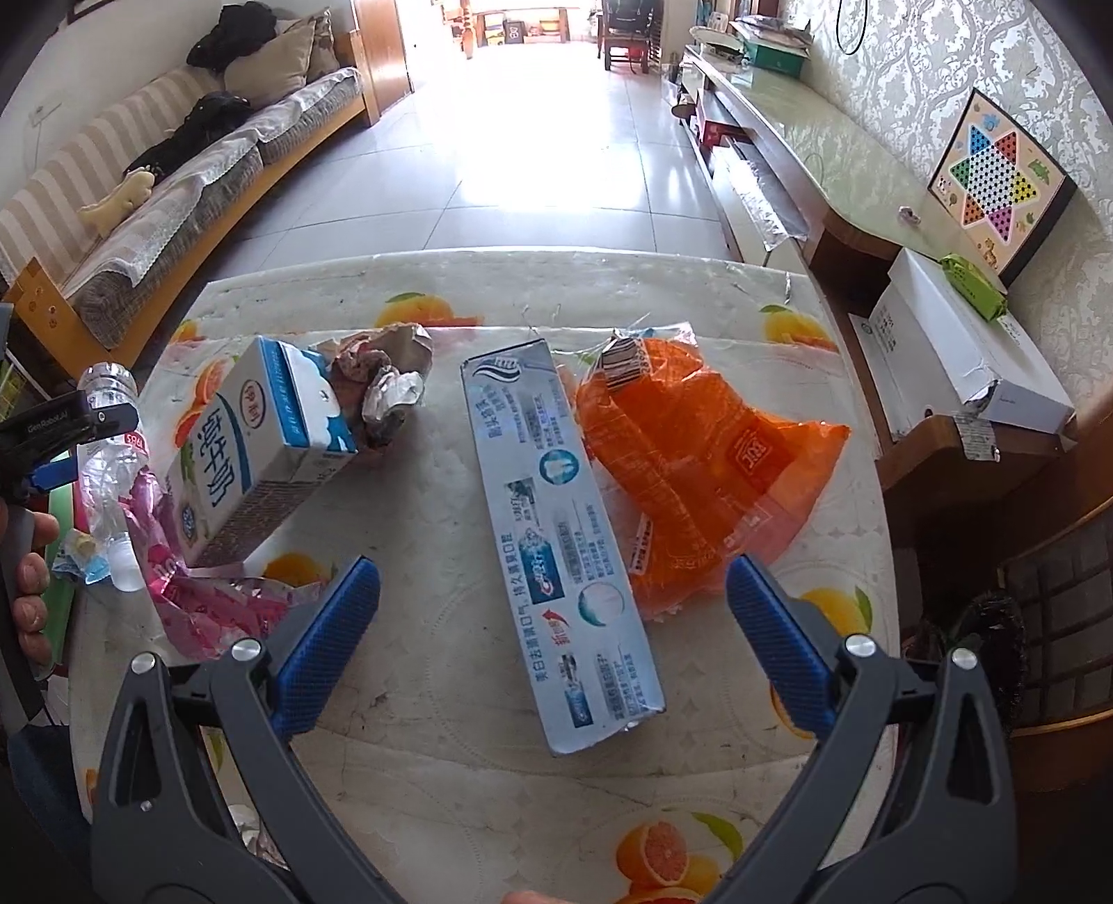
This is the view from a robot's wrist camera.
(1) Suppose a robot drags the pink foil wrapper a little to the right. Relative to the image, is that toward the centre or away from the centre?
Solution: toward the centre
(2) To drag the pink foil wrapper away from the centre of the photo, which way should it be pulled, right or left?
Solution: left
